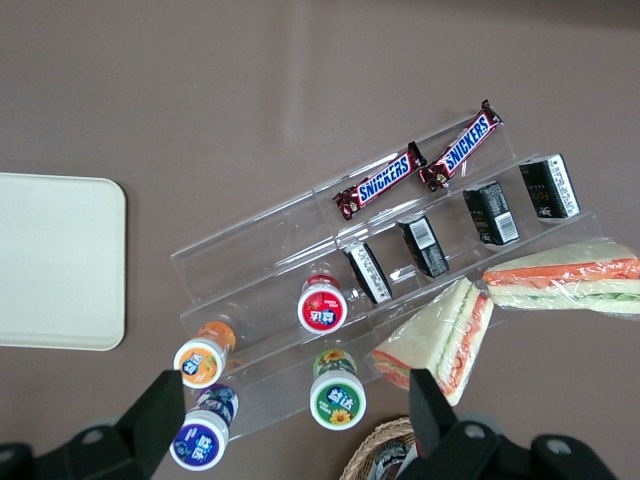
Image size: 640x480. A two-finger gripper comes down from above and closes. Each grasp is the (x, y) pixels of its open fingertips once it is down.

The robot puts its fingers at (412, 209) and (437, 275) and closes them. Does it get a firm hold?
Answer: No

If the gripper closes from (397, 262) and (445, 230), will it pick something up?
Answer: Yes

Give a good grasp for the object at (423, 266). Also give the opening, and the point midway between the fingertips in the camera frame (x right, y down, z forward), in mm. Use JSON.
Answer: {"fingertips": [[402, 253], [438, 234]], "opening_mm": 50, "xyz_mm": [119, 4, 477]}

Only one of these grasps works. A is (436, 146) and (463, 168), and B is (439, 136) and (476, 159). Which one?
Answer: B

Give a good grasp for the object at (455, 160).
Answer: [[444, 137], [469, 161]]

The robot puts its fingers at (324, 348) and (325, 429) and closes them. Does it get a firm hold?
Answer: Yes

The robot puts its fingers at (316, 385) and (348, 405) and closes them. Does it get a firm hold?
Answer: No

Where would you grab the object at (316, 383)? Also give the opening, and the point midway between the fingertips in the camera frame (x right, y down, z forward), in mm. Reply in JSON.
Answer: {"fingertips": [[301, 391], [372, 387]], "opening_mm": 75, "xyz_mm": [13, 156, 403]}

